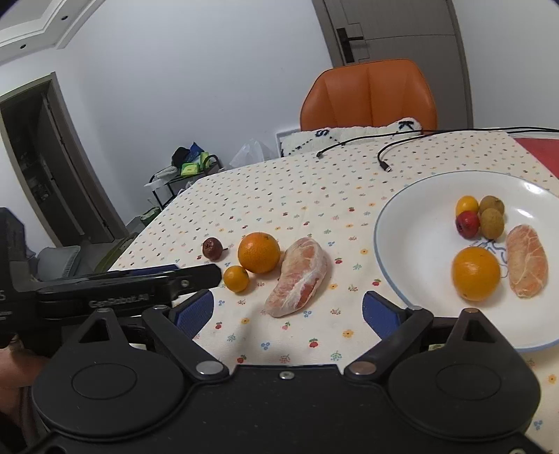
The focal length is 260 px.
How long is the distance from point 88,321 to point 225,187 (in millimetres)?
459

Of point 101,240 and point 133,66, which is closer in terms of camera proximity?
point 133,66

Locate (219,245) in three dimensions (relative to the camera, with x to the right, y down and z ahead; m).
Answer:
(-0.080, 0.018, 0.301)

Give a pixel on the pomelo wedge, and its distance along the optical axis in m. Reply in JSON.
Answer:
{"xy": [298, 275], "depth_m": 0.215}

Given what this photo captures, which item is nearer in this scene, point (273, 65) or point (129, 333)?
point (129, 333)

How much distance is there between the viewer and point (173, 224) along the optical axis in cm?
43.7

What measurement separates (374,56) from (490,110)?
0.771m

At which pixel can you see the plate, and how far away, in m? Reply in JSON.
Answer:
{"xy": [412, 223], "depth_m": 0.222}

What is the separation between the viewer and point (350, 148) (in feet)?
1.585

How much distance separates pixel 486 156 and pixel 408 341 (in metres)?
0.404

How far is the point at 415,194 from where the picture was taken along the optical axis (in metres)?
0.233

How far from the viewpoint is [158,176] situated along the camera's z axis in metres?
1.876

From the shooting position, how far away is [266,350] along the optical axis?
0.603 feet

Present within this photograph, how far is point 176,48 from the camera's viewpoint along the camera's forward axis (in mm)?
1444

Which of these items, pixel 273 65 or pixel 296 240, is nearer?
pixel 296 240

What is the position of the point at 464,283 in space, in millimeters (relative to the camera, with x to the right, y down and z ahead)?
(117, 35, 141)

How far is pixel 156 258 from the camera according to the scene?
35.0cm

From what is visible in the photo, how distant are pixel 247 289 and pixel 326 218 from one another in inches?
4.92

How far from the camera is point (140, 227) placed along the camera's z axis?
2472 millimetres
